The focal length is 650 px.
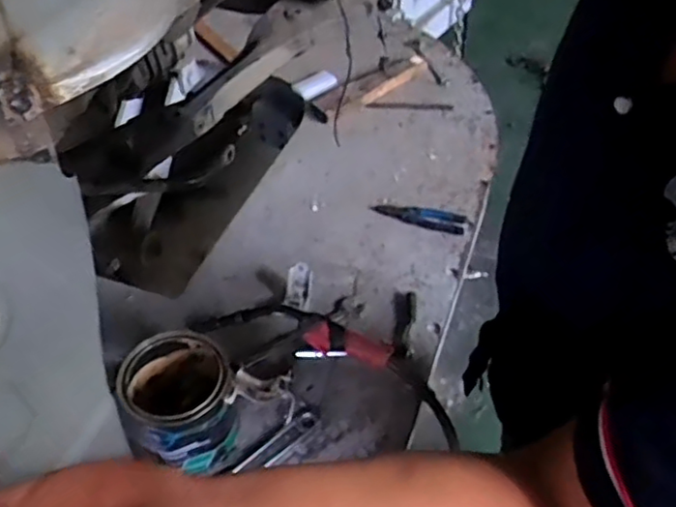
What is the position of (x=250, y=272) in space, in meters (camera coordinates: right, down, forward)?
(-0.172, 0.037, 1.285)

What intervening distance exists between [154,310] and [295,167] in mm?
497

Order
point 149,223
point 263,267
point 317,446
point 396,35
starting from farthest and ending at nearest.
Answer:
point 396,35, point 149,223, point 263,267, point 317,446

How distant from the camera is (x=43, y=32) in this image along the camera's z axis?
0.269 meters

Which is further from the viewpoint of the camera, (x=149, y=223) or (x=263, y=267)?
(x=149, y=223)

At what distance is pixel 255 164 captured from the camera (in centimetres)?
210.8

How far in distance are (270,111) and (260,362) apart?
37.19 inches

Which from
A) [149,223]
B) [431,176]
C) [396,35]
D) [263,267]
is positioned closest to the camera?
[263,267]

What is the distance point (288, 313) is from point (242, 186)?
1.093 meters

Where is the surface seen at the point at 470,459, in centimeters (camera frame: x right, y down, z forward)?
(7.5, 11.6, 36.5)

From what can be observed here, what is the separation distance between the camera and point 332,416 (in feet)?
3.514

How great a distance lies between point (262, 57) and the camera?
1.185 meters

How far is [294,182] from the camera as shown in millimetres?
1502

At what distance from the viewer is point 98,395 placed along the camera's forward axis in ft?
1.172

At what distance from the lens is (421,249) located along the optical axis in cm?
133.5

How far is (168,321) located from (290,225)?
1.098 feet

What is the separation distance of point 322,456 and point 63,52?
2.842 ft

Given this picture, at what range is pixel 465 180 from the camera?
1526mm

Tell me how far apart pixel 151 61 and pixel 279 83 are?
730mm

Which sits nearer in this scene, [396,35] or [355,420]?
[355,420]

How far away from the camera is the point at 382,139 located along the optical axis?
1.663 metres

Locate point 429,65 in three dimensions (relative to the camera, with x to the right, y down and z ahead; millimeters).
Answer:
(271, -553, 1901)

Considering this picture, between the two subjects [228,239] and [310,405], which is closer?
[310,405]
